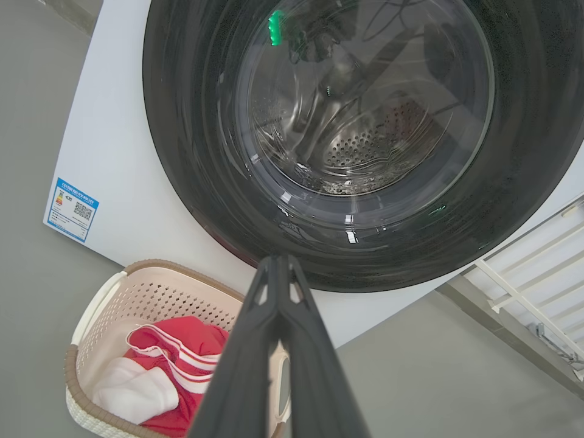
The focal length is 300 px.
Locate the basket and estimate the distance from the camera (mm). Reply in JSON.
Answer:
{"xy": [99, 304], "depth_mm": 337}

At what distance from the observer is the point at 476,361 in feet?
3.80

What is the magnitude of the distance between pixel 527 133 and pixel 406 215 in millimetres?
157

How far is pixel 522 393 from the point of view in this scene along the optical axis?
1.24 meters

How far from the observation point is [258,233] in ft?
1.31

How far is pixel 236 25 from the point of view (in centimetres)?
28.9

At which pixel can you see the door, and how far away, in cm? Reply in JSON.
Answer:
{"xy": [190, 151], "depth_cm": 34.4}

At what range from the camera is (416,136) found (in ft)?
1.21

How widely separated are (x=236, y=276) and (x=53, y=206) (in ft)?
1.00

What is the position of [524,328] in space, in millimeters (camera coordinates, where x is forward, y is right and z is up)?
(1455, 1135, -536)

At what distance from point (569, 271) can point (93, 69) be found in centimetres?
175.8

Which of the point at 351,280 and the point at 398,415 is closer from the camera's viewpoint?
the point at 351,280

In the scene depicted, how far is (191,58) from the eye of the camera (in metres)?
0.29

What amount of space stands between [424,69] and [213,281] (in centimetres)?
39.3

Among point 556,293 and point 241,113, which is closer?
point 241,113

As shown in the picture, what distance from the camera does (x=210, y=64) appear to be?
30.4 cm

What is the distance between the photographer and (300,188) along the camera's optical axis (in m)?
0.42

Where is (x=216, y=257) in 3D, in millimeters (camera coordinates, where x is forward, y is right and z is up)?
(471, -119, -61)

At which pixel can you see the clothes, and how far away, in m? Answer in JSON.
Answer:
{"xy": [171, 340], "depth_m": 0.392}

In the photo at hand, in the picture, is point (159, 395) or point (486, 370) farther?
point (486, 370)
